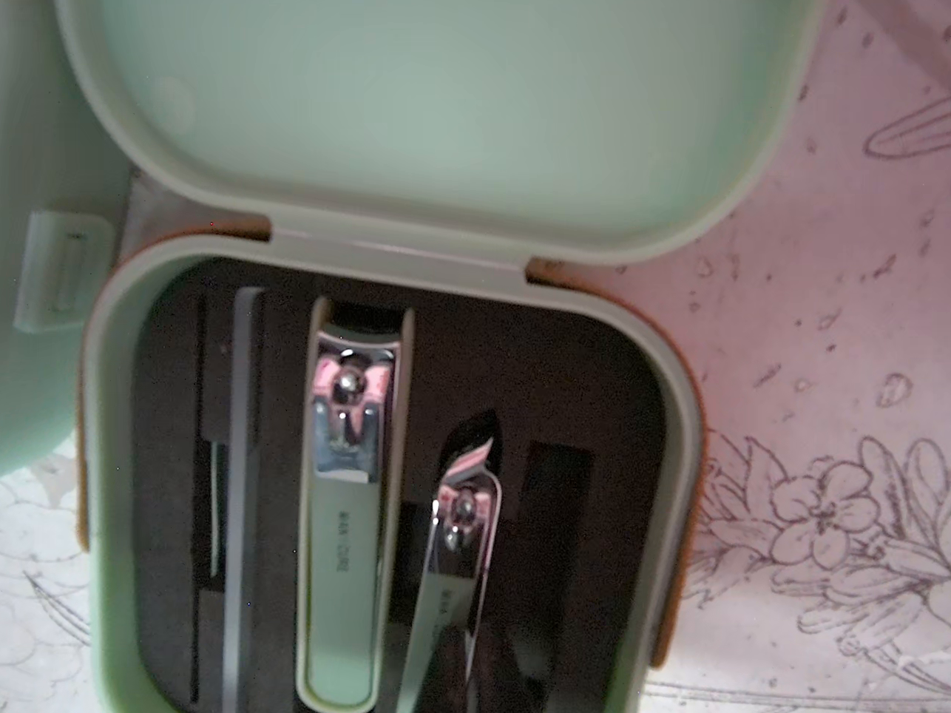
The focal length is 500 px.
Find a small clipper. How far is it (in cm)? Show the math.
Position in the image: (469, 490)
Endpoints: (424, 566), (486, 577)
Size in the image = √((486 − 424)² + (577 − 566)²) = 63 px
Real size ≈ 1.2 cm
Depth = focal length × real size / size in the image = 500 × 1.2 / 63 = 9.5 cm
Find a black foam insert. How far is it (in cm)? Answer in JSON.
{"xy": [534, 363], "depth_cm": 8.7}
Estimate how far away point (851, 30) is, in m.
0.086
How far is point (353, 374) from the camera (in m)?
0.086
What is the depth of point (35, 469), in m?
0.115
